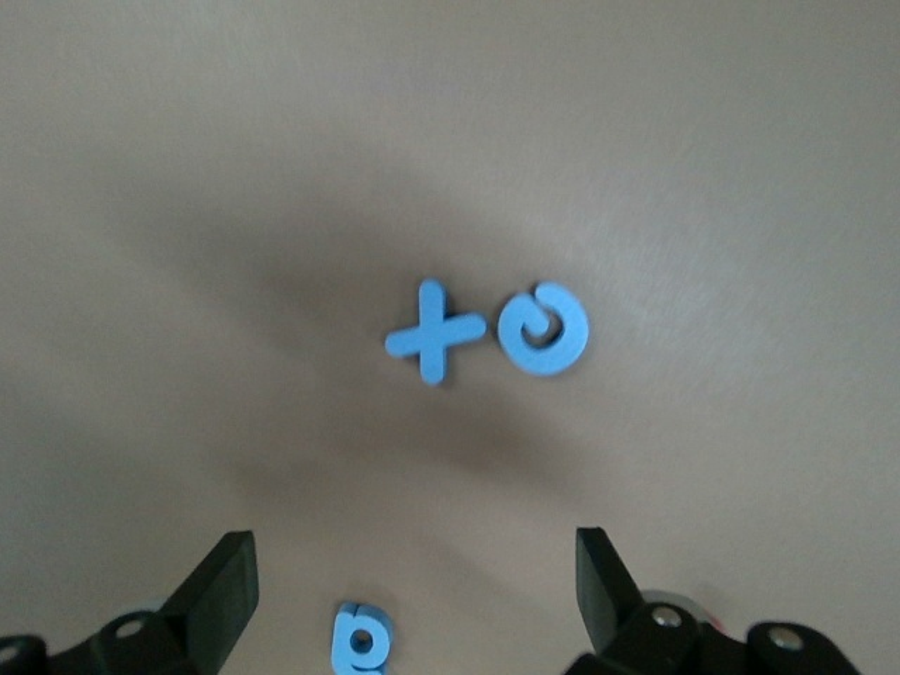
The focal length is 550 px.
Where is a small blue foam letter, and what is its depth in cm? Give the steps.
Position in the image: (363, 629)
Edge pixels: (333, 639), (391, 639)
Span in the image = 391 − 333 = 58 px
Actual span ≈ 2.4 cm
Distance from the camera = focal length × actual span / span in the image = 550 × 2.4 / 58 = 22.8 cm
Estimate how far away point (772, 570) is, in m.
0.209
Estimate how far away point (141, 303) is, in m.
0.218
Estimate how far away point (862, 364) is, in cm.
19.5
